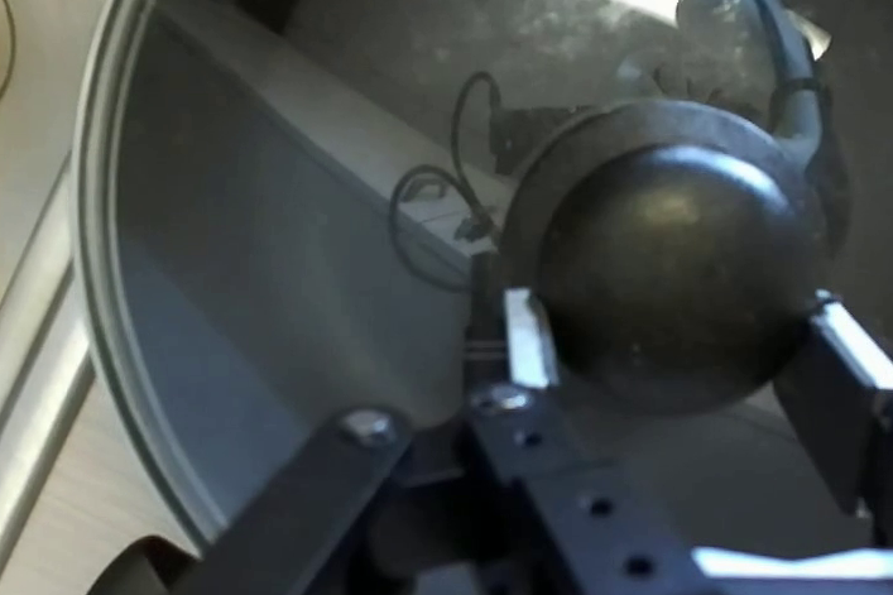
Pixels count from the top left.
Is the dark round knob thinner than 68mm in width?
Yes

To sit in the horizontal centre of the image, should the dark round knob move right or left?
Left

